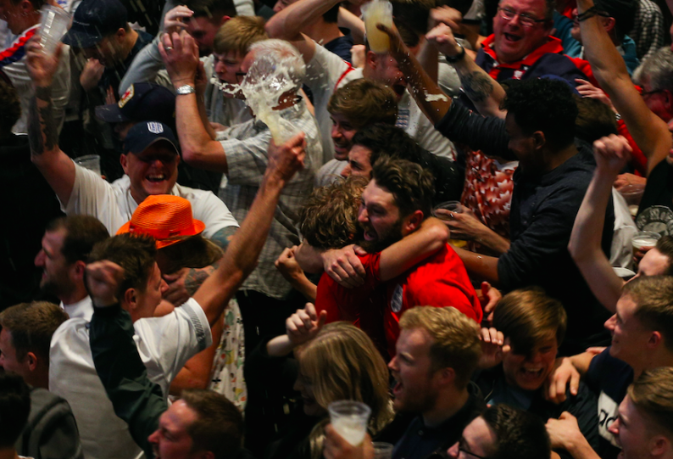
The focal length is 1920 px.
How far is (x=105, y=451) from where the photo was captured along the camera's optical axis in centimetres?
709

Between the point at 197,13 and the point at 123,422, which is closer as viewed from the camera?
the point at 123,422

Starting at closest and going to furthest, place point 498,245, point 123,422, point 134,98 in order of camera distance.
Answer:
point 123,422 < point 498,245 < point 134,98

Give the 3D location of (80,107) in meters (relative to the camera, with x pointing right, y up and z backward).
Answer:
(-1.79, 0.85, -13.40)

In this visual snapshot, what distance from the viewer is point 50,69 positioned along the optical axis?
8.90 meters

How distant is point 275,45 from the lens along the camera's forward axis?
10.4 metres

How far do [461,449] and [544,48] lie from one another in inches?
217

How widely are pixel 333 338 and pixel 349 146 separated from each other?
3040mm

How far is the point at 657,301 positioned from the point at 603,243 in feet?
4.64

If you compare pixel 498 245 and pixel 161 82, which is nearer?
pixel 498 245

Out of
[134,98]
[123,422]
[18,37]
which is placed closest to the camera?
[123,422]

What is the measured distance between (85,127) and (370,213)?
5.72 metres

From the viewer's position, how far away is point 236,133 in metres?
10.5

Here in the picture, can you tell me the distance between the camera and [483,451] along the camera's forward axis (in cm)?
590

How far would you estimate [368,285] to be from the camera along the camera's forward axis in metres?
7.67

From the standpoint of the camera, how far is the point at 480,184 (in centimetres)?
925

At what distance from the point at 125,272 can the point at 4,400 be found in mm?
748

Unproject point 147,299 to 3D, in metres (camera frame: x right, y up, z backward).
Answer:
(-0.72, -0.27, -7.33)

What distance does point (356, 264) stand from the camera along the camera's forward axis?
24.6ft

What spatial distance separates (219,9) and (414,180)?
5034 mm

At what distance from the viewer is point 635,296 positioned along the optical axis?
6789mm

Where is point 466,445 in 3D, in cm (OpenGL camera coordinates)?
(41, -68, -601)

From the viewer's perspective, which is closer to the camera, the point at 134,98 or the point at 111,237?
the point at 111,237
